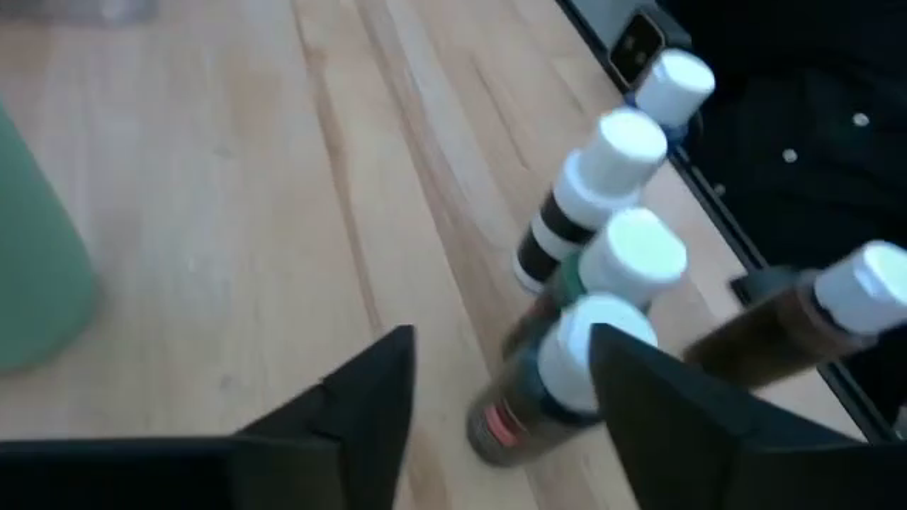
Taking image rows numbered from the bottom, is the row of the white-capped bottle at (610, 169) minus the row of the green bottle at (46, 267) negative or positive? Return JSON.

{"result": "positive"}

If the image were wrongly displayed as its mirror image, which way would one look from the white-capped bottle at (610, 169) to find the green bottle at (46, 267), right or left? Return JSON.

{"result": "right"}

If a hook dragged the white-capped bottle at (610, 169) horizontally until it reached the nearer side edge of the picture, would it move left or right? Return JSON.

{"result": "right"}

